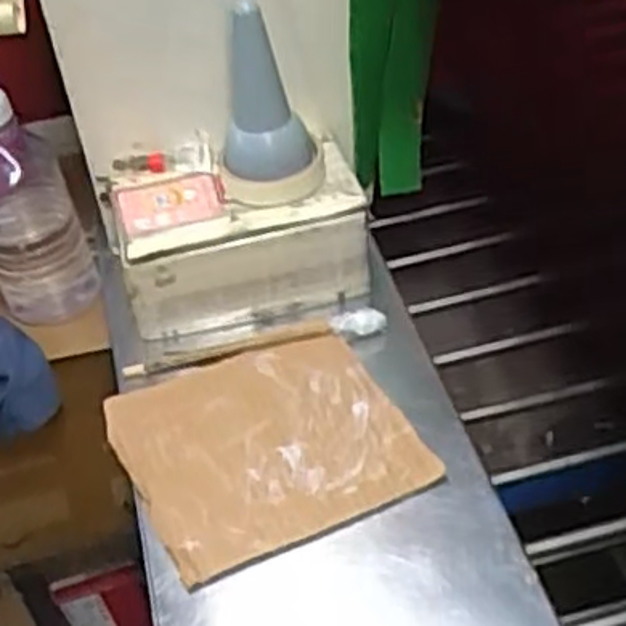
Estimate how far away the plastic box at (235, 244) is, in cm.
80.8
